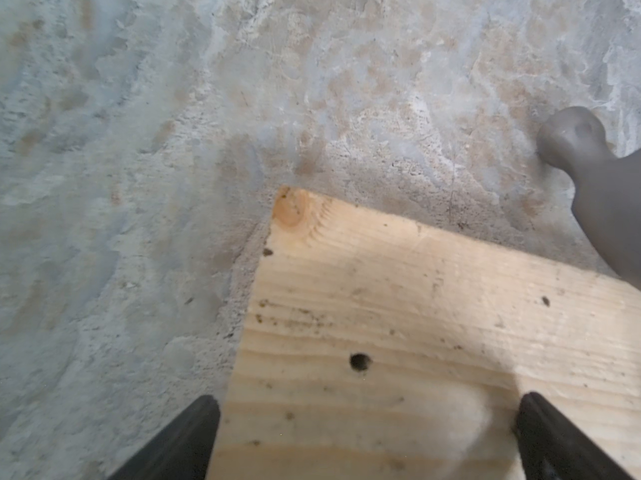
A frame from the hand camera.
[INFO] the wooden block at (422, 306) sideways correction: Right: 0.6 inches.
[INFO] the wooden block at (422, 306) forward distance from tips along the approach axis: 0.4 inches.
